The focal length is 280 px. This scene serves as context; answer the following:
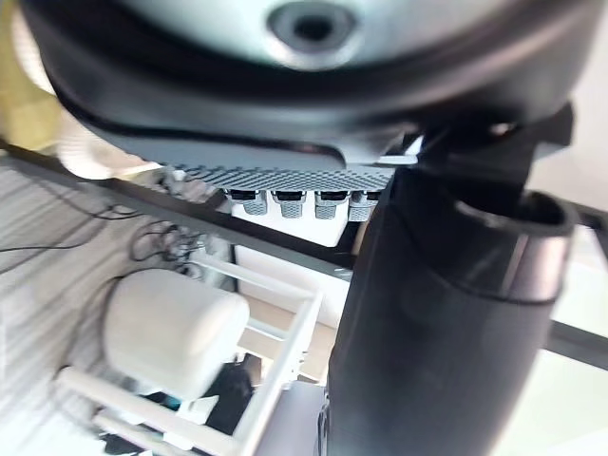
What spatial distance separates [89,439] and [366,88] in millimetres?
1522

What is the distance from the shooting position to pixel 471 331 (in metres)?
0.047

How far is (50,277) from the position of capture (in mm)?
729

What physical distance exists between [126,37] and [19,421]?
1218 mm

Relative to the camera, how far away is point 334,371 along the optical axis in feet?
0.245

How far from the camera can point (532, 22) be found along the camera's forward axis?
0.120 ft

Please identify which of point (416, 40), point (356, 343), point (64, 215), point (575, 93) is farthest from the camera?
point (64, 215)

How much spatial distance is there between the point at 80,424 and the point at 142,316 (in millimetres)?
535

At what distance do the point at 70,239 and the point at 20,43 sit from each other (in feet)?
2.198

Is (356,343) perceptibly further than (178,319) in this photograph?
No

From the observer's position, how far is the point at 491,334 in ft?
0.153

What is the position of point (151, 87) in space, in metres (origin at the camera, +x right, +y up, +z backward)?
(-0.028, 0.026, -0.048)

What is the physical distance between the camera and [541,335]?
4.9 cm

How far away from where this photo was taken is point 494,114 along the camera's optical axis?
47mm

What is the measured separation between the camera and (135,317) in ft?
2.793

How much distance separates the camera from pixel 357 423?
0.219ft

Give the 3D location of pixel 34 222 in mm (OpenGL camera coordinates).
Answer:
(-663, 50, -658)

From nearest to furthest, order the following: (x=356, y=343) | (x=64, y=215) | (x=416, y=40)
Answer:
(x=416, y=40), (x=356, y=343), (x=64, y=215)

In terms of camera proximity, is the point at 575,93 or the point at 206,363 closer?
the point at 575,93

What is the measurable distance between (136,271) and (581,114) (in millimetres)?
1155

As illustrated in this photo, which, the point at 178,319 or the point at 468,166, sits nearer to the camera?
the point at 468,166

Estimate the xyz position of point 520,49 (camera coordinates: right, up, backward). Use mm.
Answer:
(28, 27, -39)

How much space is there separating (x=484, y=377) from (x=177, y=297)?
3.103 feet
